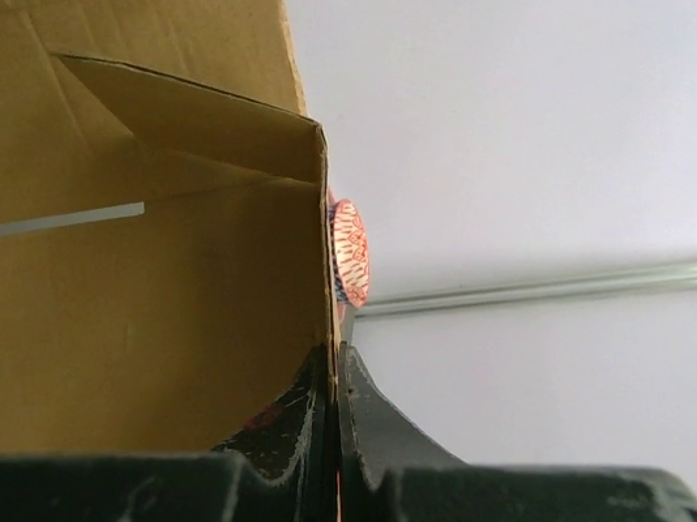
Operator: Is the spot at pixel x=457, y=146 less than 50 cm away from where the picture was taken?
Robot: No.
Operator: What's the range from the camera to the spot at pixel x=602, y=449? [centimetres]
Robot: From where the picture was taken, the spot at pixel x=602, y=449 is about 62.9 cm away.
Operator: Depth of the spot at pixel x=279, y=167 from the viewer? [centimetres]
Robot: The camera sees the spot at pixel x=279, y=167 at a depth of 15.9 cm.
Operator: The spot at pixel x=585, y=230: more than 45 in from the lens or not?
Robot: No.
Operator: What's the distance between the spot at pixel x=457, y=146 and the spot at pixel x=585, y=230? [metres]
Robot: Between the spot at pixel x=457, y=146 and the spot at pixel x=585, y=230, the distance is 0.238 m.
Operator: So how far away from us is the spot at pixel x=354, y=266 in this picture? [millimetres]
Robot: The spot at pixel x=354, y=266 sits 553 mm from the camera.
